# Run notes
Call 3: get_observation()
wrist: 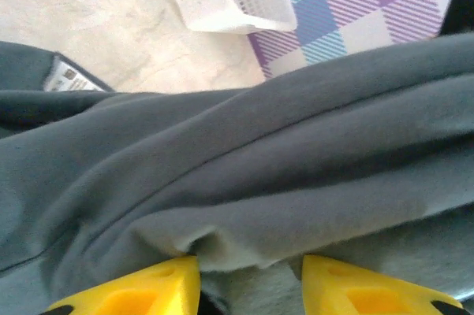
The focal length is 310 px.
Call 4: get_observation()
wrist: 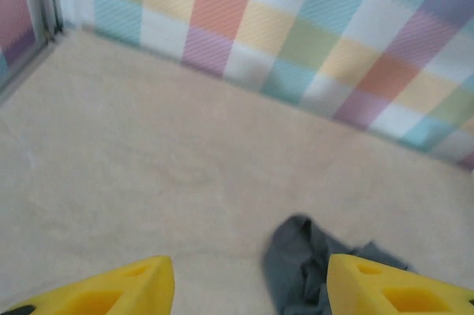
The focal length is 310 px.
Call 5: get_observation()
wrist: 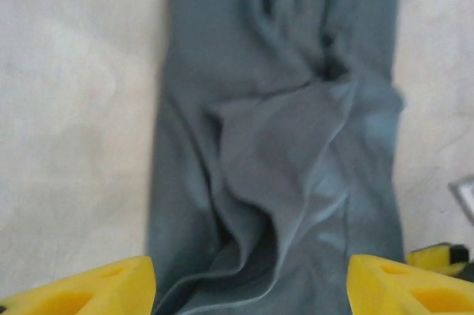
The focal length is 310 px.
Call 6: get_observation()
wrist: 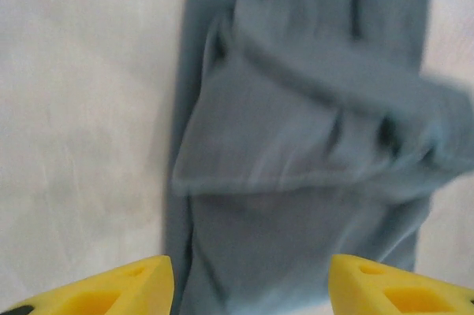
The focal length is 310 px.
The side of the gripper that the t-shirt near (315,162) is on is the right.
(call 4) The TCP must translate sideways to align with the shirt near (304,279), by 7.7 cm right.
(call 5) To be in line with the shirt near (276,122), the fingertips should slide 2.0 cm right.
